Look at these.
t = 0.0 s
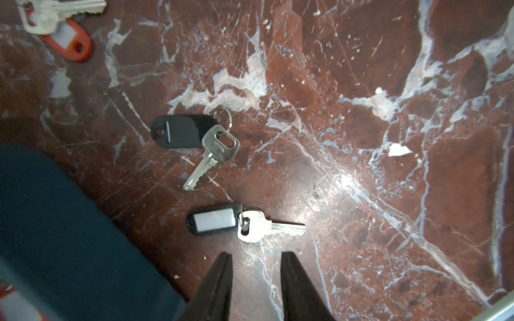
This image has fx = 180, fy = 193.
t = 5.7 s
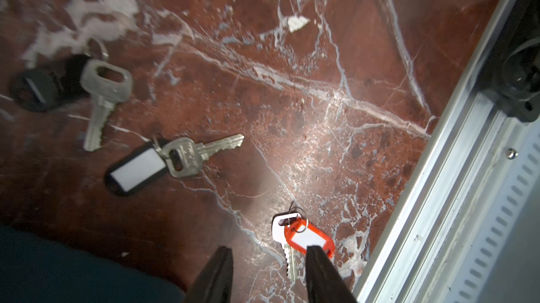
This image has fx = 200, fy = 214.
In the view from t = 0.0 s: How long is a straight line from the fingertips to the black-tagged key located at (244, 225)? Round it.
4 cm from the fingertips.

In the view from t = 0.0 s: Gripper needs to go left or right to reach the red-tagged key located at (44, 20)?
Left, judging by the image.

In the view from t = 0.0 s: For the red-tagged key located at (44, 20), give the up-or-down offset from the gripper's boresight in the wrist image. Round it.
Go 11 cm up.

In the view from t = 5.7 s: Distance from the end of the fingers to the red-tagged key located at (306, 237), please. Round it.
It measures 7 cm.

